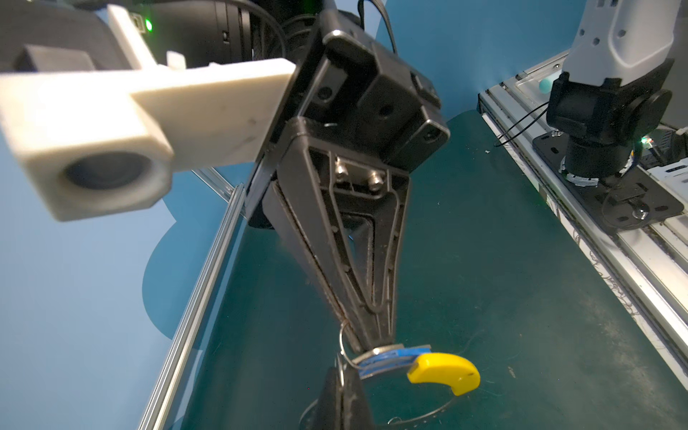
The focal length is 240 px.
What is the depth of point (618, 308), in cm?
26.3
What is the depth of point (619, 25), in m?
0.22
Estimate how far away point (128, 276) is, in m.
0.47
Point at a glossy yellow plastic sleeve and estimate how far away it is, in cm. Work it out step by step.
Location: (448, 369)
Opposite edges: (441, 383), (450, 354)
Size in the image = sqrt((450 - 441)^2 + (383 - 354)^2) = 30 px
Actual size ≈ 1.5 cm
Depth = focal length * actual size / size in the image = 240 * 1.5 / 30 = 12.0 cm
